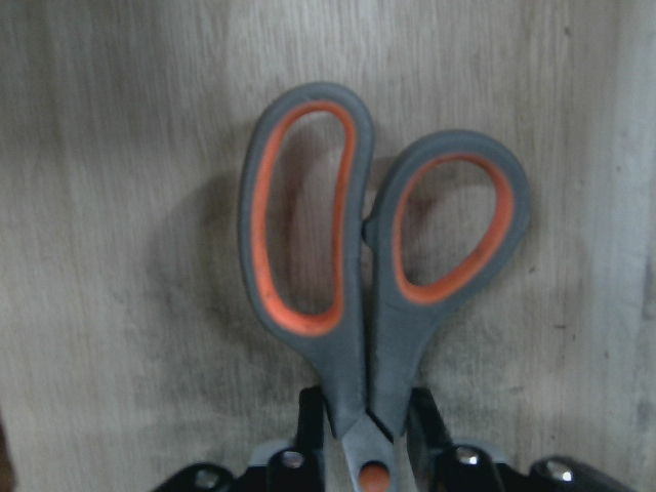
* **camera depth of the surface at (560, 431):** 0.165 meters
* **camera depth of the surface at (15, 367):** 0.155 meters
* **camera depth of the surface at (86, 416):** 0.160 meters
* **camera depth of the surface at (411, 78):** 0.138 meters
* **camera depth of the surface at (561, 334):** 0.157 meters
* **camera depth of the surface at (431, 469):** 0.120 meters
